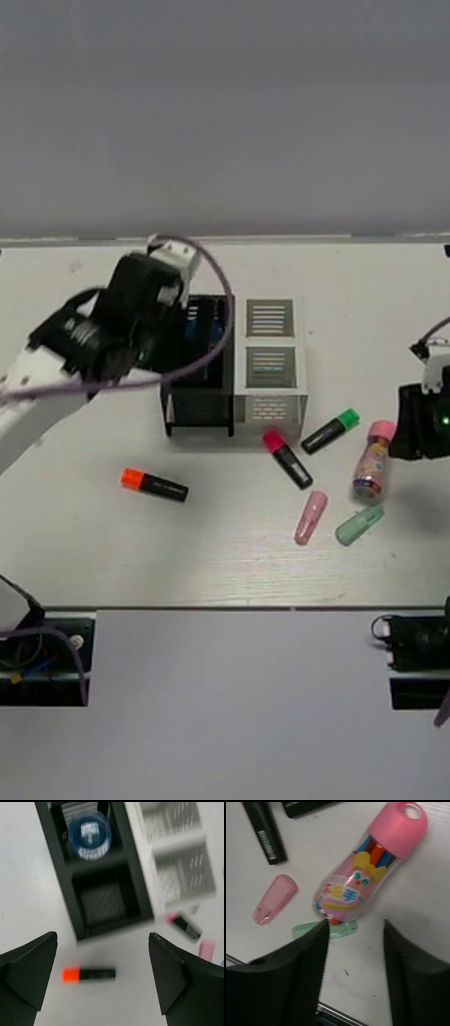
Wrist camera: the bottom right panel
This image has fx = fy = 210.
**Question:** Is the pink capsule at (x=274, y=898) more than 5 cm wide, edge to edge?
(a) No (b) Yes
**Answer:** (a) No

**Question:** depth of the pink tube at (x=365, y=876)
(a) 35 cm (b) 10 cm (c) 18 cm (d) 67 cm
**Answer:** (c) 18 cm

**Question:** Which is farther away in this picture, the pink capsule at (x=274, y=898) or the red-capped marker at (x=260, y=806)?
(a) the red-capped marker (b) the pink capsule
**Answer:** (b) the pink capsule

